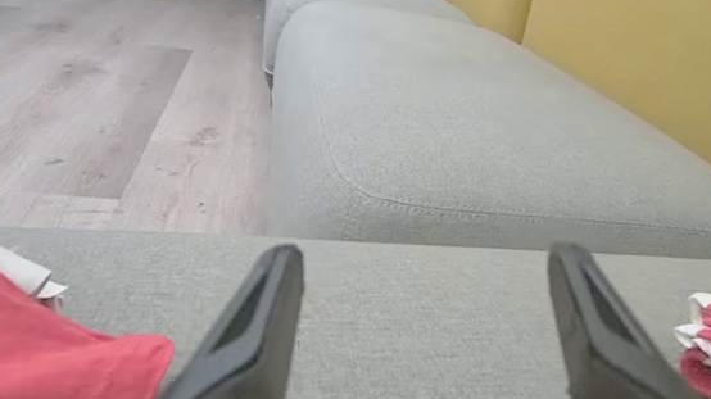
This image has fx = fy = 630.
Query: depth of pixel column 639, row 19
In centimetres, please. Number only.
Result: 109.4
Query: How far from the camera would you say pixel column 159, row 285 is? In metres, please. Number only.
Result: 0.312
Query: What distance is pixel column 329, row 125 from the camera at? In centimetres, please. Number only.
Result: 71.0
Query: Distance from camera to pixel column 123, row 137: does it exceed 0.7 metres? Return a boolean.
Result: True
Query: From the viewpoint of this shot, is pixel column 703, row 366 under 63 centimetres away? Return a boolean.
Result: True
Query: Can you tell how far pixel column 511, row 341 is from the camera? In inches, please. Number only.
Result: 11.9
